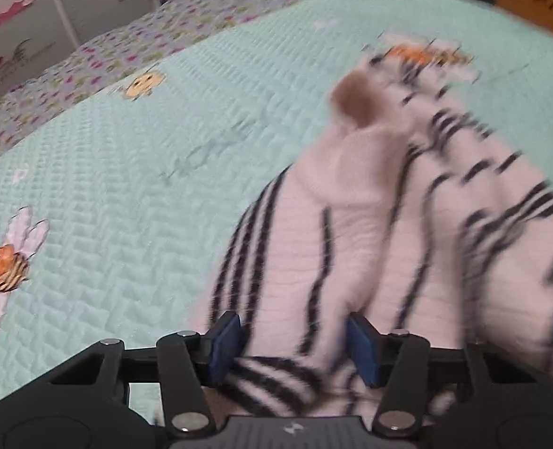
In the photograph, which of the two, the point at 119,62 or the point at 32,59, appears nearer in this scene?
the point at 119,62

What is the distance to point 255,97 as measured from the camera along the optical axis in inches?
15.09

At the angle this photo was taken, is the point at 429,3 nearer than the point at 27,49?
Yes

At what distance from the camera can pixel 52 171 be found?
1.331 ft

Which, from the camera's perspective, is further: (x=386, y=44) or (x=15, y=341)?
(x=386, y=44)

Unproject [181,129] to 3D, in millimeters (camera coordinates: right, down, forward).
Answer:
(-106, -106, 374)

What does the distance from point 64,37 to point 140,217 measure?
6.472 ft

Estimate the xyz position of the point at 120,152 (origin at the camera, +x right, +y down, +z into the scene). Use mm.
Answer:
(-185, -86, 380)

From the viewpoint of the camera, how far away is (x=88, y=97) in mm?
581

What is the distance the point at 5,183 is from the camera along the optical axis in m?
0.441

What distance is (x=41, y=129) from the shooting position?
542 millimetres

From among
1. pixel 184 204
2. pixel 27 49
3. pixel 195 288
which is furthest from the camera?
pixel 27 49

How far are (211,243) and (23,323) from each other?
0.189 m

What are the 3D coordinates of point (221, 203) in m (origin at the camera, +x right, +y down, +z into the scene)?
(-0.044, -0.017, 0.275)

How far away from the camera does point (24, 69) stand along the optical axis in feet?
4.902

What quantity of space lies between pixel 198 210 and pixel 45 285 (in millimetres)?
160

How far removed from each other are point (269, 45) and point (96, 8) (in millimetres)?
1748

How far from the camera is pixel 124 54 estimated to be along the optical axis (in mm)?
707

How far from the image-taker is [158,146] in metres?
0.361

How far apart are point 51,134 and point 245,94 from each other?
372 mm

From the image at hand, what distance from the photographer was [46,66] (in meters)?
1.566

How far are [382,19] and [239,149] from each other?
1.273 feet

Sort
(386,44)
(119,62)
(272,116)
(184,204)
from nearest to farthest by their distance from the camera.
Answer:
(184,204), (272,116), (386,44), (119,62)
